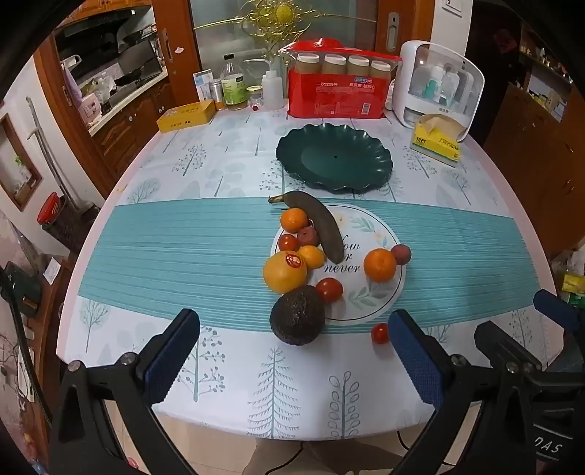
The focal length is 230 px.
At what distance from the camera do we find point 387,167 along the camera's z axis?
0.40 m

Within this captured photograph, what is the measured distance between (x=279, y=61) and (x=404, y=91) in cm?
41.9

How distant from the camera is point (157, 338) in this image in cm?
7.8

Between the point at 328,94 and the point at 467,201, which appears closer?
the point at 467,201

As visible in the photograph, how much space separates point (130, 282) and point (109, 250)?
0.11 m

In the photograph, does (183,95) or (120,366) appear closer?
(120,366)

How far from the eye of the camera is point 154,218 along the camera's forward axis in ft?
1.23

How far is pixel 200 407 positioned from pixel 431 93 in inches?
34.63

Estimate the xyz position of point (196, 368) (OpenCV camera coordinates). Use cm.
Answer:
(-12.1, 15.3, 23.8)

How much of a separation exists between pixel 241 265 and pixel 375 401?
0.26m

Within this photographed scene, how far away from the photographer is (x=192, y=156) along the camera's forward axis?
47.4 centimetres

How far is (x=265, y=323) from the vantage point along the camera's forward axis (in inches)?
10.70

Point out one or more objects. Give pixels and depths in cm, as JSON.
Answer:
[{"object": "avocado", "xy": [297, 315], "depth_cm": 22.4}, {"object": "white organizer box", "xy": [434, 84], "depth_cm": 44.3}, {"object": "red package", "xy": [338, 97], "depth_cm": 48.9}, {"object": "dark banana", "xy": [318, 223], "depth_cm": 31.9}, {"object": "yellow box", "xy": [186, 115], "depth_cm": 54.2}, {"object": "yellow tissue pack", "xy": [437, 139], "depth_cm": 42.1}]

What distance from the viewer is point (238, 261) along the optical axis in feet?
1.05

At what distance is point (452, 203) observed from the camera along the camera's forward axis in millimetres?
377

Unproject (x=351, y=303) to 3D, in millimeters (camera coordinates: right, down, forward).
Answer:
(79, 73, 282)

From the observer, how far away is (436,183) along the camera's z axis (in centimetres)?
40.8

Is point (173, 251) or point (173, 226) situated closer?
point (173, 251)
